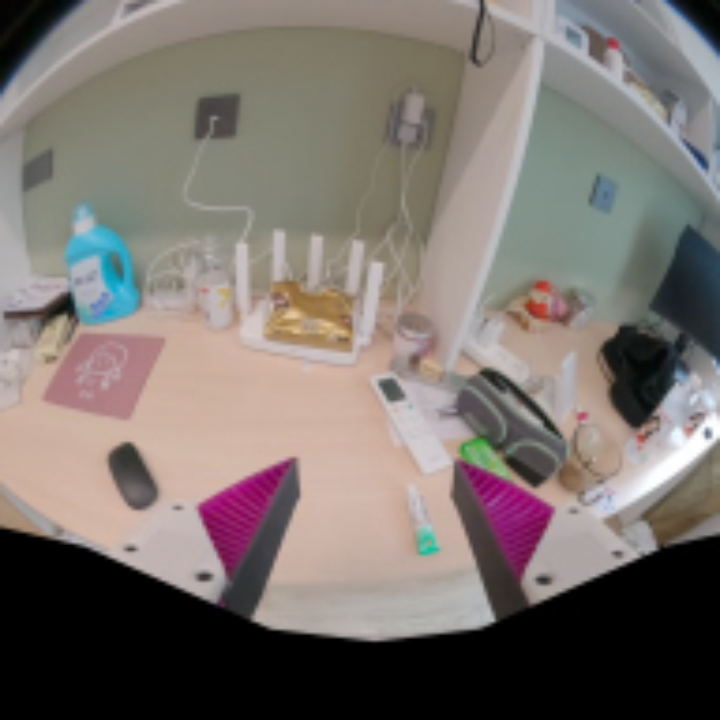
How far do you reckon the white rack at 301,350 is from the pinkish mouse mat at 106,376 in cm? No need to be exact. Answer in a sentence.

The pinkish mouse mat at 106,376 lies at a distance from the white rack at 301,350 of about 39 cm.

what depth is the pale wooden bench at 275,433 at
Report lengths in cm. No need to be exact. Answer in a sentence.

The image puts the pale wooden bench at 275,433 at a depth of 47 cm.

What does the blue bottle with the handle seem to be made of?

It seems to be made of plastic.

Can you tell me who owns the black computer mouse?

No, I can't tell from the photo.

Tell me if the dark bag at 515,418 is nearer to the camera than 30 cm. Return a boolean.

false

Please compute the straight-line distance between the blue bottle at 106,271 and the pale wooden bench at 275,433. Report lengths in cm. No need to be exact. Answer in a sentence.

The blue bottle at 106,271 and the pale wooden bench at 275,433 are 53 cm apart.

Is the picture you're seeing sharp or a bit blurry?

It's a bit blurry, with fine details and small text hard to make out.

